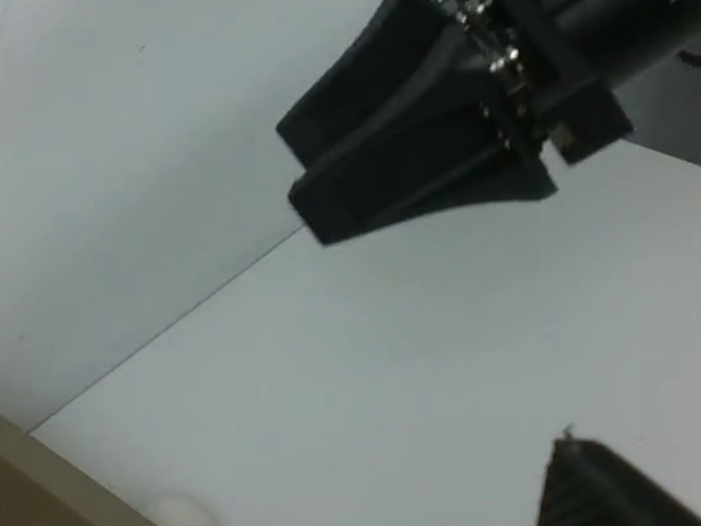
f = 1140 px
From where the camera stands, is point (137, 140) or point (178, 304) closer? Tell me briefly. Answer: Out of point (137, 140) and point (178, 304), closest to the camera is point (137, 140).
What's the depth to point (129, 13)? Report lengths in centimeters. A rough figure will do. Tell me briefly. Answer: Looking through the camera, point (129, 13) is about 50cm away.
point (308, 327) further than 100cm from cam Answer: No.
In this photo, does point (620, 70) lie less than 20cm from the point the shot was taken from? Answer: No.
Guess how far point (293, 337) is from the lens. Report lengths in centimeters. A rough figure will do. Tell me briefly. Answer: Point (293, 337) has a depth from the camera of 63cm.
